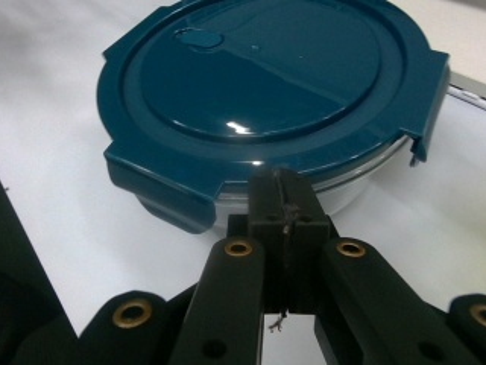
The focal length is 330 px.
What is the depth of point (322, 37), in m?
0.150
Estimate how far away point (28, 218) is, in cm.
19.4
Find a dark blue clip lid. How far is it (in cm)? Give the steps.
Location: (289, 84)
Edges: (113, 140), (425, 42)
Size in pixels = √((425 - 113)² + (140 - 42)²) = 327 px
Physical size ≈ 12.9 cm
Distance from the camera = focal length · physical size / size in pixels = 330 · 12.9 / 327 = 13.0 cm
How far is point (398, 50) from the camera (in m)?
0.138
